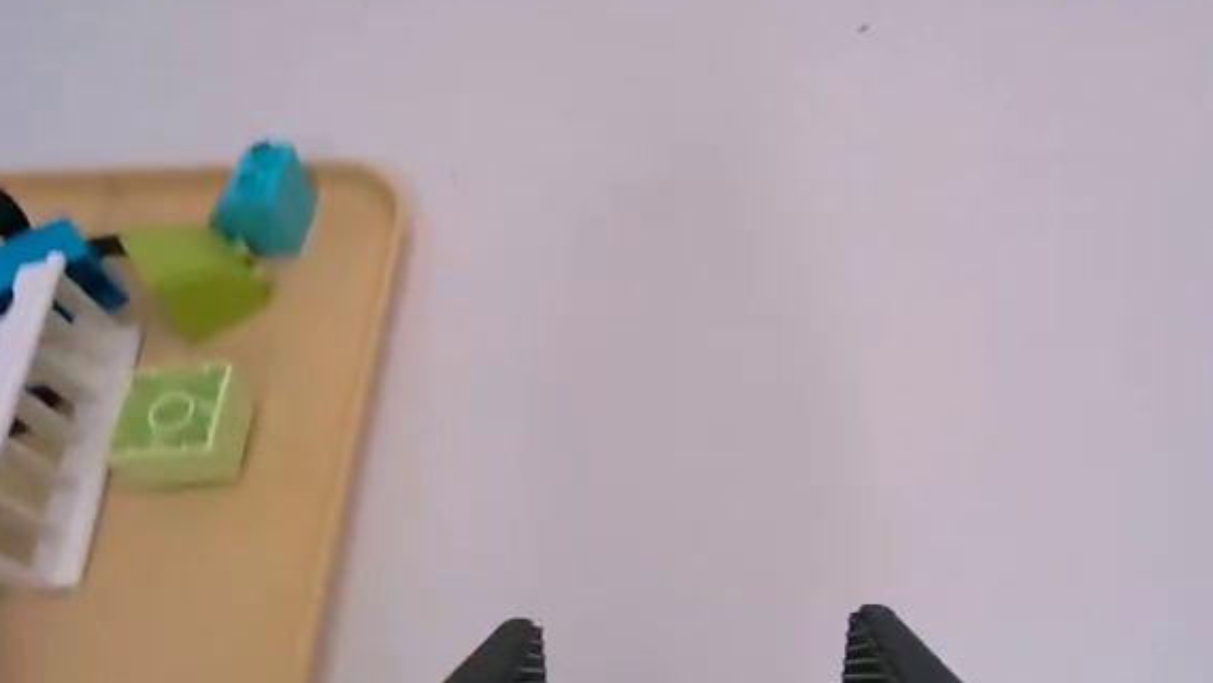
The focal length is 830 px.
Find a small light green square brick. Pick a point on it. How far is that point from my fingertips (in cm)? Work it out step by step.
Where the fingertips would meet: at (697, 658), depth ≈ 9.5 cm
Small light green square brick: at (184, 424), depth ≈ 24.7 cm
Ahead = object depth - fingertip depth = 24.7 - 9.5 = 15.2 cm
Right of the fingertips ≈ -15.3 cm
Down from the fingertips ≈ -1.4 cm
Distance = sqrt(ahead^2 + right^2 + down^2) = sqrt(15.2^2 + (-15.3)^2 + (-1.4)^2) = 21.6 cm
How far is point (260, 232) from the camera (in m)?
0.308
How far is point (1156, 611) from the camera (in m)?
0.240
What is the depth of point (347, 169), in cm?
33.5
